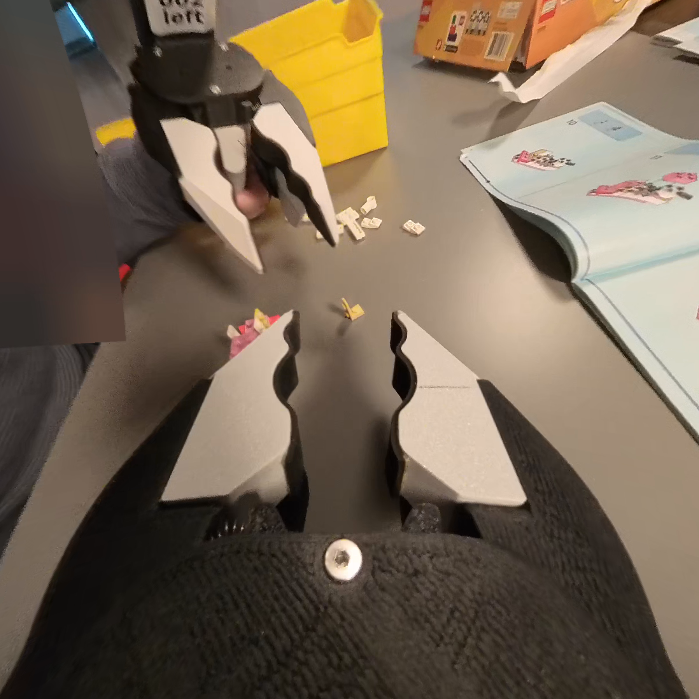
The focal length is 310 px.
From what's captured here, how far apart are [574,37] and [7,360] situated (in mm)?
630

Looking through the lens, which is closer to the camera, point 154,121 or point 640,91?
point 154,121

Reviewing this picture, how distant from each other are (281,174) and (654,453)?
24.9 centimetres

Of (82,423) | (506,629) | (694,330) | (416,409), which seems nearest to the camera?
(506,629)

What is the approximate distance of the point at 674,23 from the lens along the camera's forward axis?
1.040 ft

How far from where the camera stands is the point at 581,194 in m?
0.20

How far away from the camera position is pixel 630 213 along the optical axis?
17.2 centimetres

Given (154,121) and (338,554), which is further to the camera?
(154,121)

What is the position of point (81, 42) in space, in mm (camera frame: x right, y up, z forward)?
(-1749, 1996, 1972)

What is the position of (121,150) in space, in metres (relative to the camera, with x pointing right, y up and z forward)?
(-0.191, 0.167, 0.257)

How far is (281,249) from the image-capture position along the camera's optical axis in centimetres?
28.2

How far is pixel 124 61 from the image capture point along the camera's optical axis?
201.4 cm

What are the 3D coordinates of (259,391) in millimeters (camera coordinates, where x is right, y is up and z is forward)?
(-26, -12, 89)

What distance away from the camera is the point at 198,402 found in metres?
0.09

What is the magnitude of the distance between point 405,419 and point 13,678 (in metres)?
0.07

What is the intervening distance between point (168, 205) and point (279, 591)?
323 mm

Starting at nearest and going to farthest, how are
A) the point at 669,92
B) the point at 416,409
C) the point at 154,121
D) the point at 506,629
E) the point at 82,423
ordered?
the point at 506,629, the point at 416,409, the point at 154,121, the point at 82,423, the point at 669,92

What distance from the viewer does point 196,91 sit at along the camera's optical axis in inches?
7.07

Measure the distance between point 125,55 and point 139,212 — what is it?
9.215 ft

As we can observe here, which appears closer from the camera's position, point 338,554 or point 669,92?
point 338,554

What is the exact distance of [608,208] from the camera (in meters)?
0.18

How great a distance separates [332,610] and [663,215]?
23.5 cm

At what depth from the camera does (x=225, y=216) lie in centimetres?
16.5
